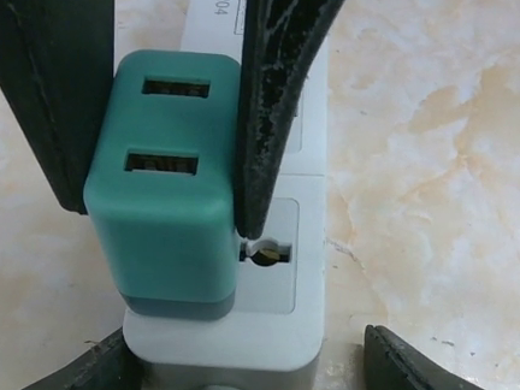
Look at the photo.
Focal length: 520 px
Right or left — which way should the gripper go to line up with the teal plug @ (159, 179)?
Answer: left
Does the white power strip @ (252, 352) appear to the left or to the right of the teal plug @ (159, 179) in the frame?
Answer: right
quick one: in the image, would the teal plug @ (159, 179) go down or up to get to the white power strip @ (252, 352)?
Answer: down
